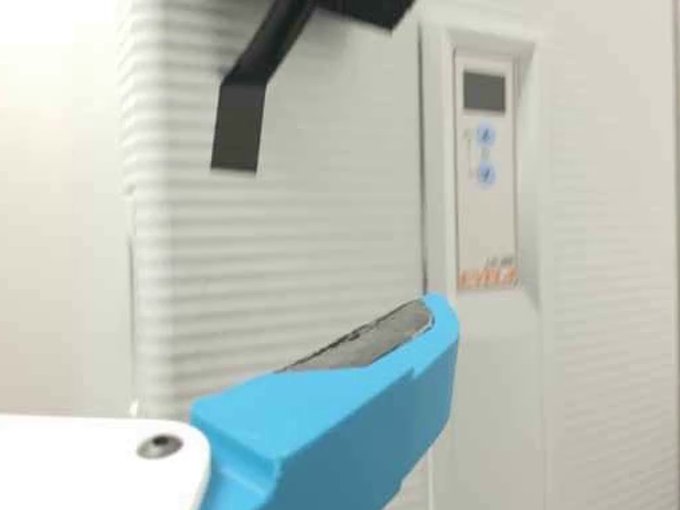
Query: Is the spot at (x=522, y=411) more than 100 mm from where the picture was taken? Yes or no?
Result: Yes
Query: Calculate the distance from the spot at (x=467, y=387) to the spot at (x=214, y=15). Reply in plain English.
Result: Around 186 mm, point to point.
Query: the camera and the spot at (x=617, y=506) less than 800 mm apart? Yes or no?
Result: Yes
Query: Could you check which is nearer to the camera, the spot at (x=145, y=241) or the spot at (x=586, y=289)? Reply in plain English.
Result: The spot at (x=145, y=241) is the nearer one.
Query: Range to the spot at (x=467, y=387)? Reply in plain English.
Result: Approximately 270 mm.
